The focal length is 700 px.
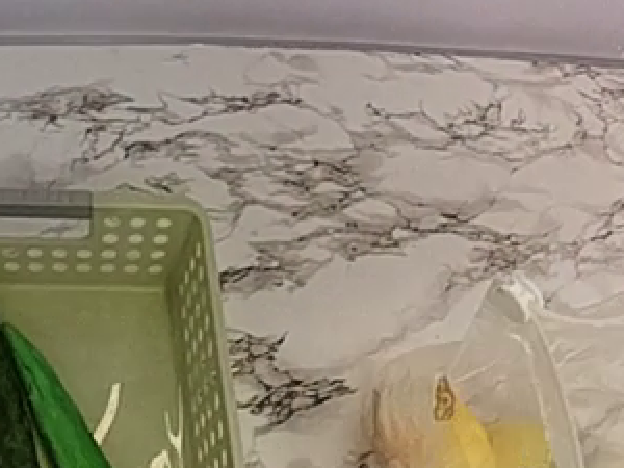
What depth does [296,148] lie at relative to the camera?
55.3cm

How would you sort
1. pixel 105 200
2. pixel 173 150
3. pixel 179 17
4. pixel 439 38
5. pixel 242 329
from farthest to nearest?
pixel 439 38
pixel 179 17
pixel 173 150
pixel 242 329
pixel 105 200

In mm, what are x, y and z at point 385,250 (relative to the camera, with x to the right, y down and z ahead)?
(55, 13, 521)

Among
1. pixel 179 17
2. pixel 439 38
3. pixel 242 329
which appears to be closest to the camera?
pixel 242 329

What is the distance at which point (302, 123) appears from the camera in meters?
0.570

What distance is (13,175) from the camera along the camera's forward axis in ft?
1.509

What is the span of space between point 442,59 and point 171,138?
11.90 inches

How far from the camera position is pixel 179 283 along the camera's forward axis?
42.1cm

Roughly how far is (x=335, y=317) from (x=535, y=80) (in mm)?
388

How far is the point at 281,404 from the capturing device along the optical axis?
1.406 ft

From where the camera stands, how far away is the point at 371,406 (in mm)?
443

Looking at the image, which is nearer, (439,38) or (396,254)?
(396,254)

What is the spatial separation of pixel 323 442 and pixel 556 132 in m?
0.407

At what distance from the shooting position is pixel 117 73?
544 millimetres

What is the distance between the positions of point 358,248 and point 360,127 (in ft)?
0.405

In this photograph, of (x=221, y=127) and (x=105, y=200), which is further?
(x=221, y=127)

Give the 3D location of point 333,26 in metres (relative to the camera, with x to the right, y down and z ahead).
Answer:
(0.023, -0.198, 0.652)

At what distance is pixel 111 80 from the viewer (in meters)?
0.538

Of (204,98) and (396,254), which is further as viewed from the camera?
(204,98)

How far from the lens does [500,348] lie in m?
0.244

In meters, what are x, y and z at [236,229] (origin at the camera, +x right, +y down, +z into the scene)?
(-0.053, -0.003, 0.491)

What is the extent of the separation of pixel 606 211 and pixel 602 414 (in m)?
0.210

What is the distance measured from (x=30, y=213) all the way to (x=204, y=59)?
0.269 meters
